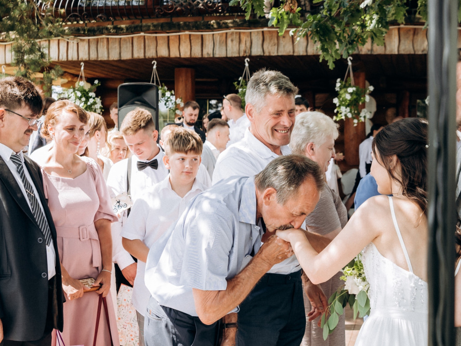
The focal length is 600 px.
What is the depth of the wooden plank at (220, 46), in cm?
914.8
